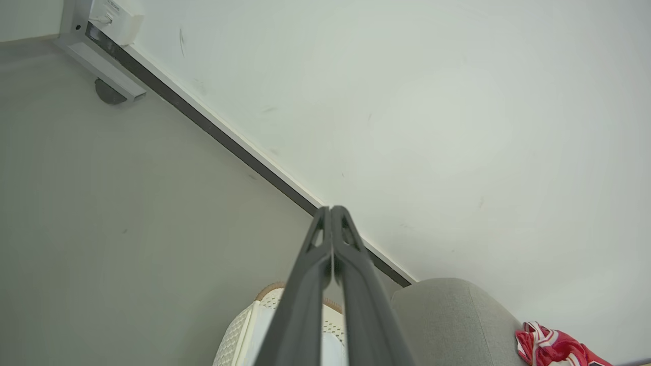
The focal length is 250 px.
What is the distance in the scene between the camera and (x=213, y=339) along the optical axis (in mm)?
464

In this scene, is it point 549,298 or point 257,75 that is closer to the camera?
point 257,75

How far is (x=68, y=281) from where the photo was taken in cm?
36.7

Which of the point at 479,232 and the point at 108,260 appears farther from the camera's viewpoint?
the point at 479,232

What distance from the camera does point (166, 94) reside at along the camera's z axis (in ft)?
2.266

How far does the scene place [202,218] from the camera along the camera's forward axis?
587 millimetres

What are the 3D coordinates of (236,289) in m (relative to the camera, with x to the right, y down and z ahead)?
(-0.201, 0.214, 0.550)

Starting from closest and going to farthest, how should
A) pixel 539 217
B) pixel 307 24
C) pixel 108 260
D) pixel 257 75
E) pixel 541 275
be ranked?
pixel 108 260 → pixel 307 24 → pixel 257 75 → pixel 539 217 → pixel 541 275

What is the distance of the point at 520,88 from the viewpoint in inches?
21.98

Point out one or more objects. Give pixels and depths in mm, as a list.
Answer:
- basket (244, 336): 355 mm
- grey seat (453, 321): 560 mm

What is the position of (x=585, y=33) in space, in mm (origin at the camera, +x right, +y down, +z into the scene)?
(543, -337, 477)

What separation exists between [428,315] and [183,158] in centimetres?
74.4

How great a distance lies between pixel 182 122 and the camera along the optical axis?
27.79 inches

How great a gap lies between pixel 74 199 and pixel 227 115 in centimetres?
40.5

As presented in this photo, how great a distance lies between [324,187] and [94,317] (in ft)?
1.986

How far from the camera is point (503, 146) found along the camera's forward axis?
2.099 feet

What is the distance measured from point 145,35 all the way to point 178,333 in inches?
28.05

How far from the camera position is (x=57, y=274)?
361mm
